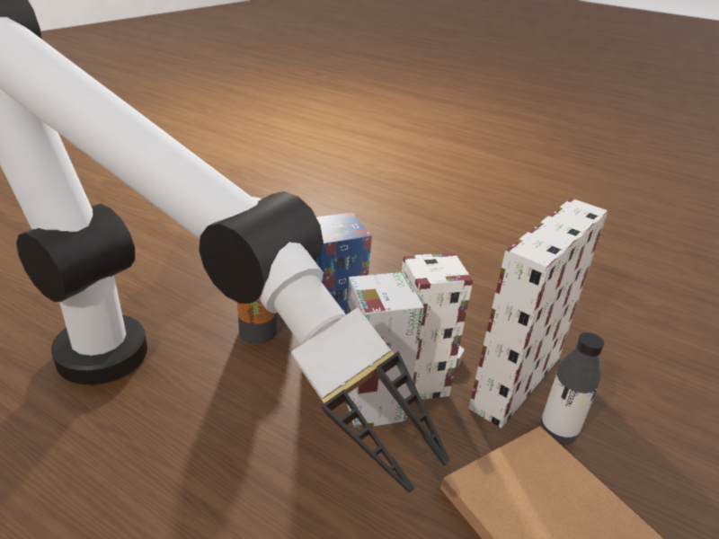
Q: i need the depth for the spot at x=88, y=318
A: 31 in
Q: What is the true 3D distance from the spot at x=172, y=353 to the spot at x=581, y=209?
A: 25 in
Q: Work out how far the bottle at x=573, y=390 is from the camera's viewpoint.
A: 28 in
